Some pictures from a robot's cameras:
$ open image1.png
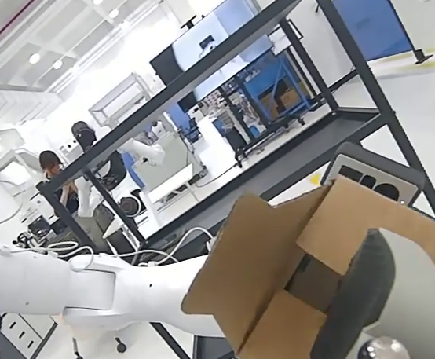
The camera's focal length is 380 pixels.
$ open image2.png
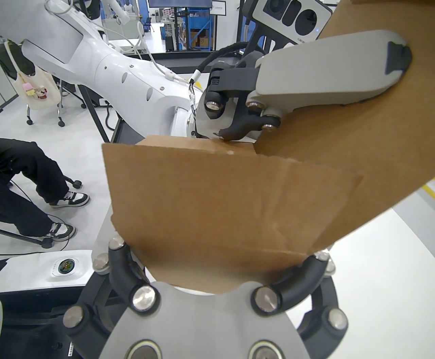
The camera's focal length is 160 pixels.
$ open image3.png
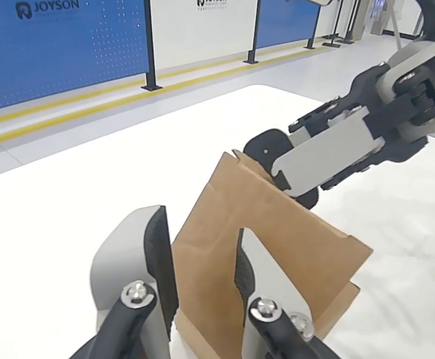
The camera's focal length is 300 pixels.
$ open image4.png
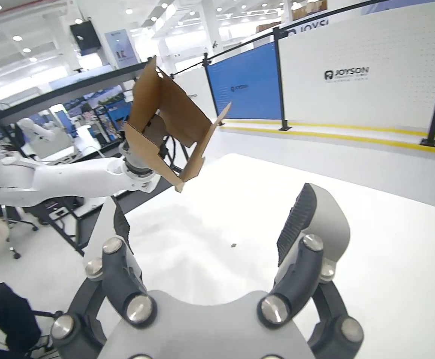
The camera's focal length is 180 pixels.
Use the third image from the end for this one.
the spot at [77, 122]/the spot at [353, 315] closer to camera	spot at [353, 315]
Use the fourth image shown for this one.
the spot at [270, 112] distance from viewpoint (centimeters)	221
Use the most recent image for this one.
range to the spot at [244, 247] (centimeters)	42
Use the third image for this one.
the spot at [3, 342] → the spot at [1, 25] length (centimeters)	214
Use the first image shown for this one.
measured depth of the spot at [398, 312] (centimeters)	8
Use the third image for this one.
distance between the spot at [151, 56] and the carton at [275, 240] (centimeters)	271
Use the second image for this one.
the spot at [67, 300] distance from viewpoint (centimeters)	47
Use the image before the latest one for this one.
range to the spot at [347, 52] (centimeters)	451
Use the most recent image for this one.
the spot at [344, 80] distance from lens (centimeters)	150
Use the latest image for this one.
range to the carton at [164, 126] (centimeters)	27
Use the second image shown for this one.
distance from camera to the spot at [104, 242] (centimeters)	8
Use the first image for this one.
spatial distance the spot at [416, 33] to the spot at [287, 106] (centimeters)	109
